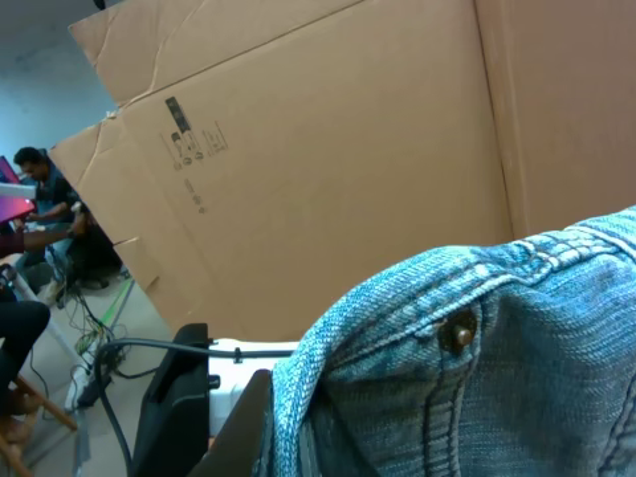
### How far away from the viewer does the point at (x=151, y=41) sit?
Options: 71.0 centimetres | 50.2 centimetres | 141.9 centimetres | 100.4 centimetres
71.0 centimetres

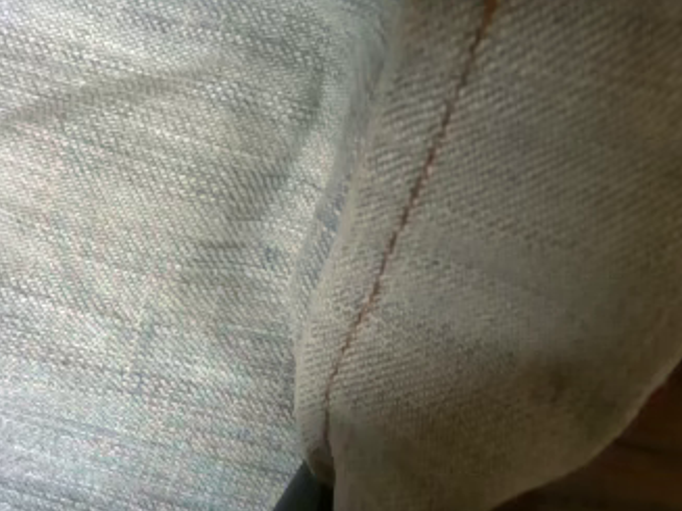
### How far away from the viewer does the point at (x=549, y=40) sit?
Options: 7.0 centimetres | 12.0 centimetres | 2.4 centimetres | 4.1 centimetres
7.0 centimetres

